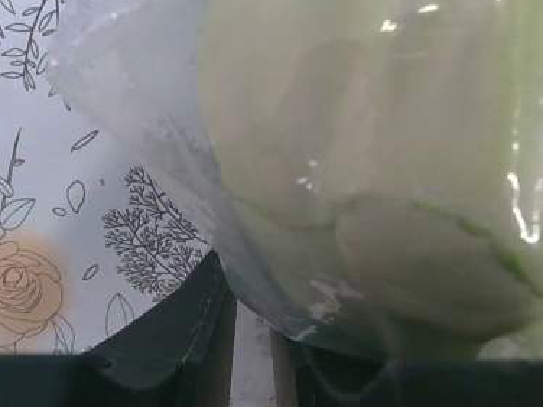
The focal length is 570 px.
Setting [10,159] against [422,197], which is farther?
[10,159]

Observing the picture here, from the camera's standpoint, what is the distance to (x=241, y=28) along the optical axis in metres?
0.083

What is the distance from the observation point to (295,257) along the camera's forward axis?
0.093 metres

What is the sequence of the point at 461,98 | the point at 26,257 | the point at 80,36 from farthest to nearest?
the point at 26,257 → the point at 80,36 → the point at 461,98

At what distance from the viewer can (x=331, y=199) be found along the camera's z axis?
84 mm

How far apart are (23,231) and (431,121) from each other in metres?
0.112

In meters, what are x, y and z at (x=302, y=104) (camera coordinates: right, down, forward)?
(0.004, -0.014, 0.083)

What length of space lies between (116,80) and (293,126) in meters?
0.066

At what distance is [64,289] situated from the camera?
15.4cm

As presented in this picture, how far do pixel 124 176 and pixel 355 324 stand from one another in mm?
75

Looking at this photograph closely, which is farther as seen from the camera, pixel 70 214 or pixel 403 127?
pixel 70 214

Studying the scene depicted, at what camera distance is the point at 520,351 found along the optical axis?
0.289 feet

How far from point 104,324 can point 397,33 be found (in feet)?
0.385

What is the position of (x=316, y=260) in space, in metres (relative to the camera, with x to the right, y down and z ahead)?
(0.007, 0.009, 0.092)

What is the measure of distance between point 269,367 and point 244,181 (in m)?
0.093

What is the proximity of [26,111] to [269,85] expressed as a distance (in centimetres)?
7.9

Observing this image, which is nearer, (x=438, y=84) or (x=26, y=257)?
(x=438, y=84)

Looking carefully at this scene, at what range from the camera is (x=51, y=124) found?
0.447ft

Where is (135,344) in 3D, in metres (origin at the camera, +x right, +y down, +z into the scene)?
(-0.020, 0.020, 0.082)

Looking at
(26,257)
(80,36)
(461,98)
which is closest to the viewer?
(461,98)

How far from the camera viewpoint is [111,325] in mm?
158

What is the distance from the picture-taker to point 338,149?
8.3cm

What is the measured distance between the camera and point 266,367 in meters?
0.165
